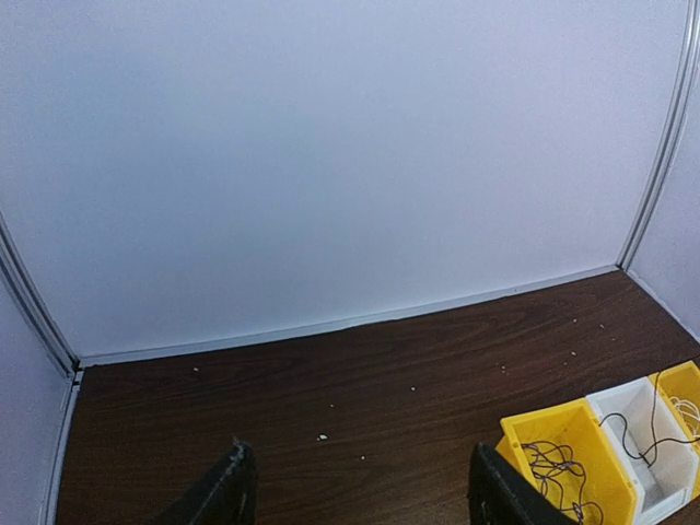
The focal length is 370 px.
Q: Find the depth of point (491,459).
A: 8 centimeters
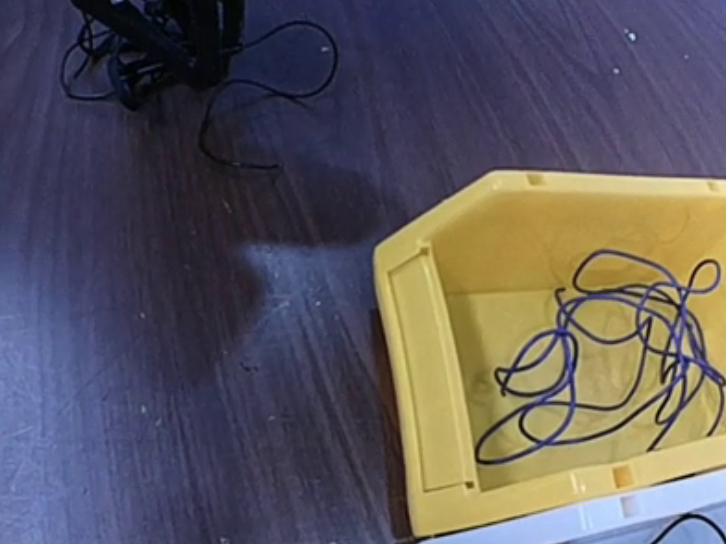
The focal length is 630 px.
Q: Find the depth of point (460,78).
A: 37 centimeters
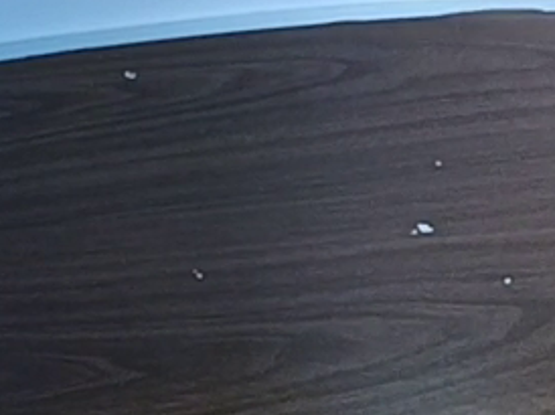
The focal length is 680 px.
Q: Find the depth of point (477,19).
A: 48 centimeters
